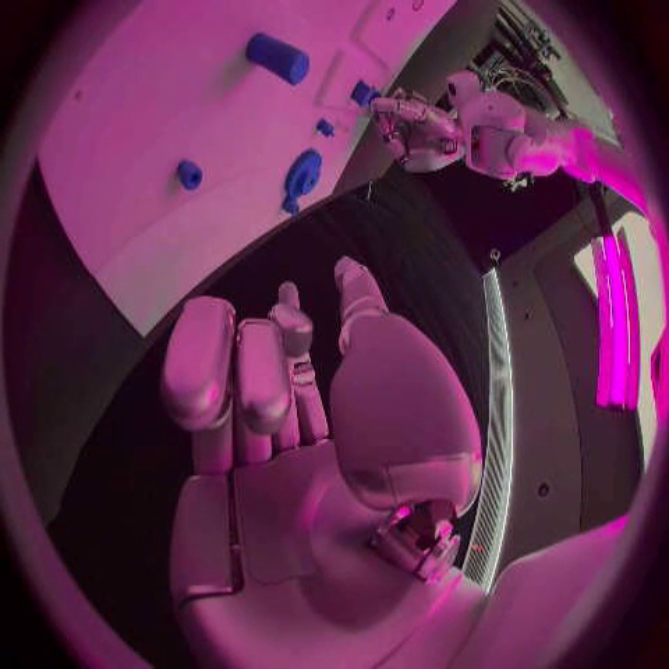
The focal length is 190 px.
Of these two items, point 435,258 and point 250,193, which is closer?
point 250,193

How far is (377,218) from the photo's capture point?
3.629 ft

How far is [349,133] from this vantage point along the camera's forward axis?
228 millimetres

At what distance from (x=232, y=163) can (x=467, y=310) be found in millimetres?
2101

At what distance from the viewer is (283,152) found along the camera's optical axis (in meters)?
0.163

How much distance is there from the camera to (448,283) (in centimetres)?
146.5

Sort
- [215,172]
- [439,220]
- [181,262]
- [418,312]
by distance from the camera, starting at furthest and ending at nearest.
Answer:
[439,220], [418,312], [181,262], [215,172]

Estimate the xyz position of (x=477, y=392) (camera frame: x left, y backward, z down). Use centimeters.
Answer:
(-133.9, -138.5, 42.4)

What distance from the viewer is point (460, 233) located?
2.133 m

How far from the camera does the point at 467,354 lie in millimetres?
1389

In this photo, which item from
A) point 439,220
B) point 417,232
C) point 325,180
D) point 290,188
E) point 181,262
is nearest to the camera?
point 181,262

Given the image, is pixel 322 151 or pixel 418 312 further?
pixel 418 312

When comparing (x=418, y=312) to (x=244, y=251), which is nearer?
(x=244, y=251)

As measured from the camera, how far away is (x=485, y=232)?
196.4cm

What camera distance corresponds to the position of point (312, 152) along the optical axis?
0.195 m

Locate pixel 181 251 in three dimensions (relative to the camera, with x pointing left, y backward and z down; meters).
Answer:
(0.141, -0.139, -0.063)

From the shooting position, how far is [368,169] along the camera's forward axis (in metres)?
0.448

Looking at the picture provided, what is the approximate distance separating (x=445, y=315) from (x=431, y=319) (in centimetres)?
24.7

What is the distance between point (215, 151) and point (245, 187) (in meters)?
0.060

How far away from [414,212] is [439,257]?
0.395 m

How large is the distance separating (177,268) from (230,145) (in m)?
0.107

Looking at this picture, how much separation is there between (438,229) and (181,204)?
7.089 ft

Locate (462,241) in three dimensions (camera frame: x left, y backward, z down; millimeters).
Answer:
(-1829, -2135, -1032)
